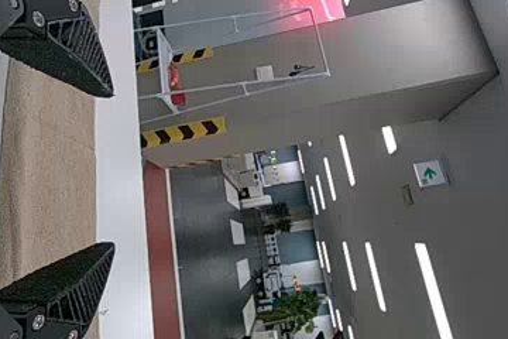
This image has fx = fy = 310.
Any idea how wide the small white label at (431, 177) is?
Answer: I'd put it at 23 cm.
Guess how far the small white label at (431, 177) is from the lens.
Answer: About 283 cm.
